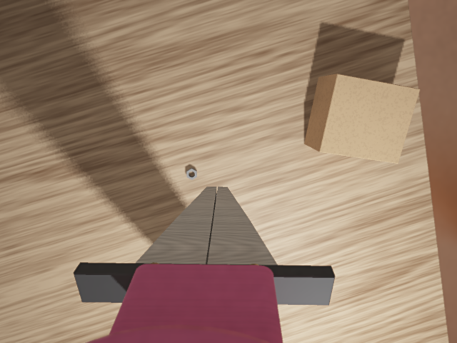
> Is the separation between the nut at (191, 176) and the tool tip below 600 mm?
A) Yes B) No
A
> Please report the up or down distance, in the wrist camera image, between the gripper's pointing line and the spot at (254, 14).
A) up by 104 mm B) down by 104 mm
A
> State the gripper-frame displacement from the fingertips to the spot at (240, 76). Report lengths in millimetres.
Right by 16 mm, then up by 20 mm, then forward by 315 mm
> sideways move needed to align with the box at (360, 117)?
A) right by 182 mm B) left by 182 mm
A
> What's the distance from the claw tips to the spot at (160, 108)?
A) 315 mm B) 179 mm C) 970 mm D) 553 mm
A
